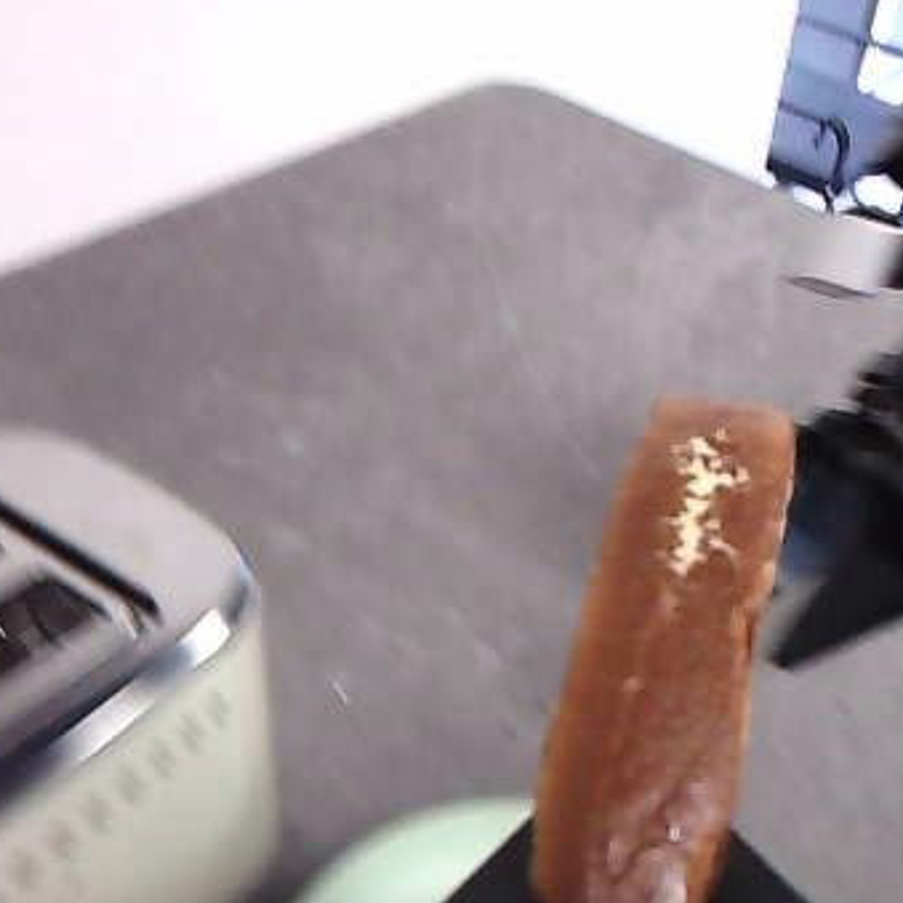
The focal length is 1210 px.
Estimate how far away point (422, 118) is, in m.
1.115
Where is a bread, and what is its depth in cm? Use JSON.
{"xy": [645, 733], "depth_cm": 9.6}
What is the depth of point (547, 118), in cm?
115.4
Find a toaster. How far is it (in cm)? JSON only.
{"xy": [11, 813], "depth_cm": 35.0}
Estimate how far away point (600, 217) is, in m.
1.022
